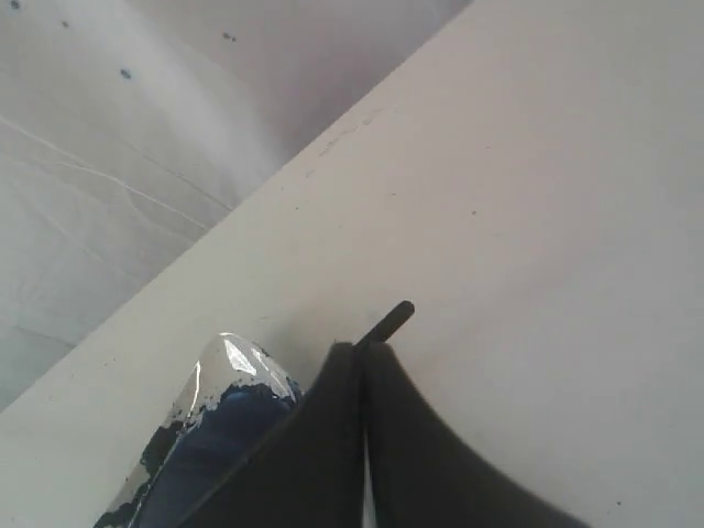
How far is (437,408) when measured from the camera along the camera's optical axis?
0.836 feet

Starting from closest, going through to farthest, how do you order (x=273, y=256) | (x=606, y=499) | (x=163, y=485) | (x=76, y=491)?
(x=606, y=499) → (x=163, y=485) → (x=273, y=256) → (x=76, y=491)

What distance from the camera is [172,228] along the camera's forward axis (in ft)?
2.333

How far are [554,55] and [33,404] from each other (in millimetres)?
768

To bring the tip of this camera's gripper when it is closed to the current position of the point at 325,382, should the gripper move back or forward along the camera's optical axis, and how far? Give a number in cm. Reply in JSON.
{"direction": "back", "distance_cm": 2.2}

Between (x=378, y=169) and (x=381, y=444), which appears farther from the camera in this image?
(x=378, y=169)

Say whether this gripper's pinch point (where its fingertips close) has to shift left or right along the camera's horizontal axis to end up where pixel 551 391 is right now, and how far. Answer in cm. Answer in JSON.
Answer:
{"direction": "right", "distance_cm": 7.9}

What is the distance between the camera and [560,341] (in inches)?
8.90

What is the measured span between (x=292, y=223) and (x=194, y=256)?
17.3cm

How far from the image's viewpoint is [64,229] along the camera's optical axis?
70.5cm

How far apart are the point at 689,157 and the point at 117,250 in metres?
0.689

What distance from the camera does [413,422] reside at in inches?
3.28

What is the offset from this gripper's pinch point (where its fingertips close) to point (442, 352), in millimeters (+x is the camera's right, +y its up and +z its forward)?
(44, -21, 148)

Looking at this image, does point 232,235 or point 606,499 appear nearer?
point 606,499

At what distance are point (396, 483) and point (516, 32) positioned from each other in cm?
33.9

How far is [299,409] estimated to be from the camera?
9.0 cm

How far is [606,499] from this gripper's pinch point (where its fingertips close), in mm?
121

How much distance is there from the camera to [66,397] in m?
0.653

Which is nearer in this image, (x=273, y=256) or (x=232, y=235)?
(x=273, y=256)

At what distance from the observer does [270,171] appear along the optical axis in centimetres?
62.8

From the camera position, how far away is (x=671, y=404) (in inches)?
7.32

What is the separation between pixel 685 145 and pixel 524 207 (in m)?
0.074

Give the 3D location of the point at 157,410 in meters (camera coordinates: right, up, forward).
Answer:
(-0.163, -0.144, 0.463)

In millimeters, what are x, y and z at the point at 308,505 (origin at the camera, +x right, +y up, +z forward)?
(-5, -31, 63)

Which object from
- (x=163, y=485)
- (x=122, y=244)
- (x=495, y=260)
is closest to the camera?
(x=495, y=260)

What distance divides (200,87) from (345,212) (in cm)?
24.9

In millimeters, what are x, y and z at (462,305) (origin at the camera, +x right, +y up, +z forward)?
(57, -32, 273)
